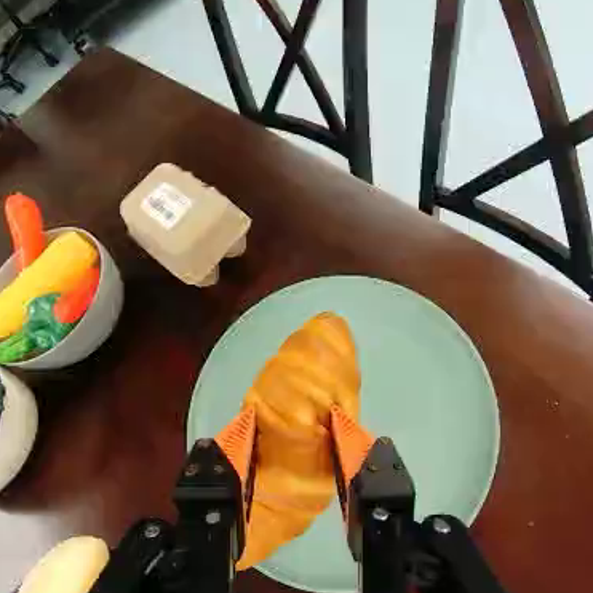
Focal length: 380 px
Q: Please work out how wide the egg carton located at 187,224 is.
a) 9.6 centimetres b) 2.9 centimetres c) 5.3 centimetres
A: a) 9.6 centimetres
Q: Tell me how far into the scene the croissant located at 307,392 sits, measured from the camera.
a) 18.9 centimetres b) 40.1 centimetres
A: a) 18.9 centimetres
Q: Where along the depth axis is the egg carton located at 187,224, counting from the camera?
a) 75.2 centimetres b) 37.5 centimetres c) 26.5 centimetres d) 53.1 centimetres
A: b) 37.5 centimetres
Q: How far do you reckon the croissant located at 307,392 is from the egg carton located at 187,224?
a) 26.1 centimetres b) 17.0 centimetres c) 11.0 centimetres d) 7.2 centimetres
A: a) 26.1 centimetres
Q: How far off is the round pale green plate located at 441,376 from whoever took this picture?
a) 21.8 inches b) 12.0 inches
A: b) 12.0 inches
